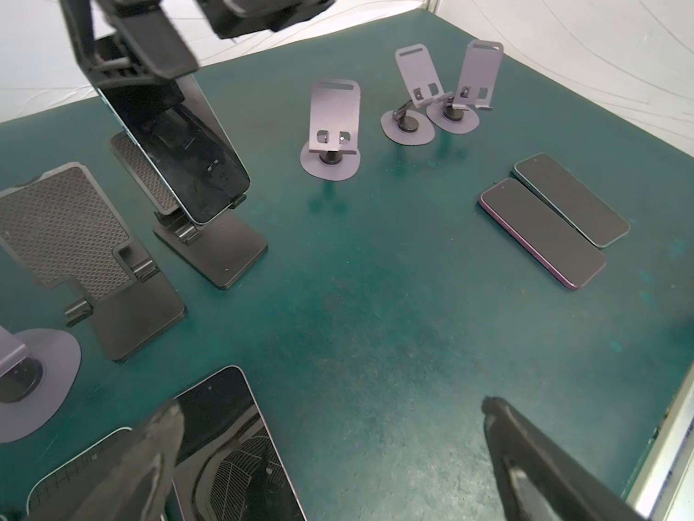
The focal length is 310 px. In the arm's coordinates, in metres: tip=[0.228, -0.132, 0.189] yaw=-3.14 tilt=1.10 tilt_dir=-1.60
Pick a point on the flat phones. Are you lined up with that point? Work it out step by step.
Flat phones: at (231, 454)
Spot straight below the gripper: (312, 459)
Offset right in the image: about -0.062 m
Offset up in the image: about 0.003 m
Image right, in the arm's axes = (cos(yaw), sin(yaw)) = (cos(-3.14), sin(-3.14)) = (-1.000, -0.002)
Image up, in the arm's axes = (-sin(yaw), cos(yaw)) = (0.002, -1.000)
Move = offset right * image right + offset up * image up = -0.062 * (-1.000, -0.002) + 0.003 * (0.002, -1.000) = (0.062, -0.003) m
Goal = tip + move = (0.228, -0.132) + (0.062, -0.003) = (0.290, -0.135) m
Distance to move = sqrt(0.062^2 + (-0.003)^2) = 0.062 m
Lined up (within 0.02 m)? 0.062 >= 0.02, so no
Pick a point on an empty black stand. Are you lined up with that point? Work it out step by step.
Empty black stand: at (64, 235)
Spot straight below the gripper: (312, 459)
Offset right in the image: about -0.188 m
Offset up in the image: about 0.123 m
Image right, in the arm's axes = (cos(yaw), sin(yaw)) = (cos(-3.14), sin(-3.14)) = (-1.000, -0.002)
Image up, in the arm's axes = (-sin(yaw), cos(yaw)) = (0.002, -1.000)
Move = offset right * image right + offset up * image up = -0.188 * (-1.000, -0.002) + 0.123 * (0.002, -1.000) = (0.188, -0.123) m
Goal = tip + move = (0.228, -0.132) + (0.188, -0.123) = (0.416, -0.255) m
Distance to move = sqrt(0.188^2 + (-0.123)^2) = 0.225 m
Lined up (within 0.02 m)? 0.225 >= 0.02, so no
